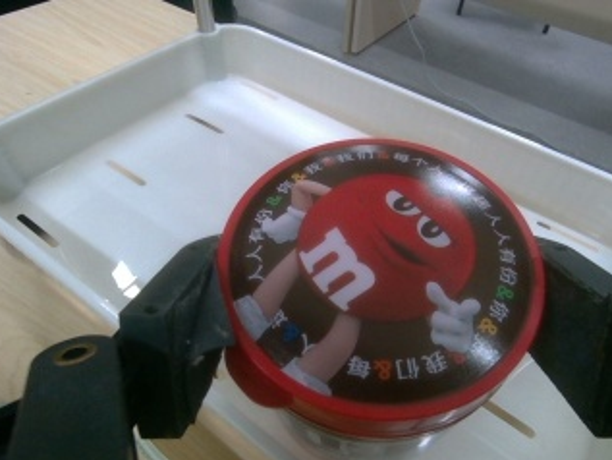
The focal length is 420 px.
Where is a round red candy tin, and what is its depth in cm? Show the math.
Position in the image: (381, 259)
Endpoints: (222, 288), (543, 288)
Size in the image = 543 - 222 = 321 px
Physical size ≈ 6.2 cm
Depth = focal length · physical size / size in the image = 420 · 6.2 / 321 = 8.1 cm
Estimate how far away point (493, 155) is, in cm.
24.2
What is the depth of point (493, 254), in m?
0.08
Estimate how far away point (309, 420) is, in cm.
7.4
